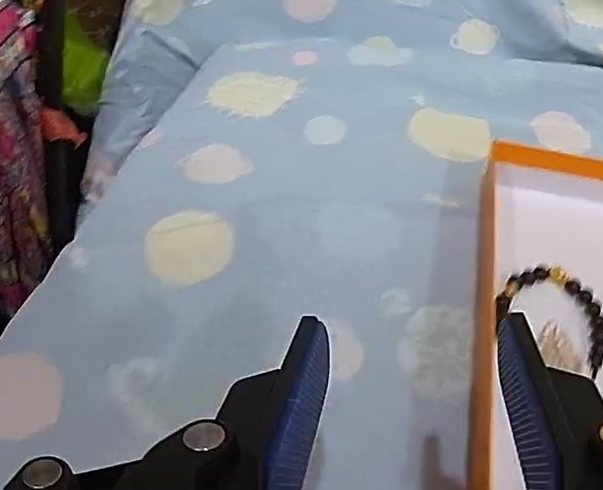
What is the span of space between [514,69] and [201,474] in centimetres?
37.6

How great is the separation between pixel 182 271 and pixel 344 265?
3.06 inches

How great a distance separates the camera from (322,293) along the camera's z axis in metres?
0.256

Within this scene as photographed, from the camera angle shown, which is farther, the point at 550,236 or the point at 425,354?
the point at 550,236

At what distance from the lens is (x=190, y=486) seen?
0.074 metres

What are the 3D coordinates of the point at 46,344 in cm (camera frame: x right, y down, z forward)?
(-11.8, 4.7, 23.6)

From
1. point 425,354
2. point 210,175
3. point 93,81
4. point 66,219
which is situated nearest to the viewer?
point 425,354

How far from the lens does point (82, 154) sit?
0.487 meters

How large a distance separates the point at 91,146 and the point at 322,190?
0.281 metres

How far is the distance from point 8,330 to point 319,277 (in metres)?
0.156

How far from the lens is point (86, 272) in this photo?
0.865 feet

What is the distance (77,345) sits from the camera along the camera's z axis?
0.236 meters

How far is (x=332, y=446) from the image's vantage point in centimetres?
20.7

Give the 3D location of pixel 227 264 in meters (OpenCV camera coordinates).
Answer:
(-0.036, 0.010, 0.269)

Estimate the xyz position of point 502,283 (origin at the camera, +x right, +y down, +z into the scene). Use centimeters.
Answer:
(9.5, 2.0, 25.7)

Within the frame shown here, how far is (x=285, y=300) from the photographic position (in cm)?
25.5

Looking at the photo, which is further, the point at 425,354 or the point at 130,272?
the point at 130,272

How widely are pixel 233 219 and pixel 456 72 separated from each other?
20.5 cm

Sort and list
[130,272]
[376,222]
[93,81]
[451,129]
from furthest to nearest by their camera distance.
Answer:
[93,81], [451,129], [376,222], [130,272]

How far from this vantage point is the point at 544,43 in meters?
0.395

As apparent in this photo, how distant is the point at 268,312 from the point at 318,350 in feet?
0.443

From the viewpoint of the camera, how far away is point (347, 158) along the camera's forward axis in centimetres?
31.9

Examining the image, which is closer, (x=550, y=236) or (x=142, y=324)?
(x=142, y=324)
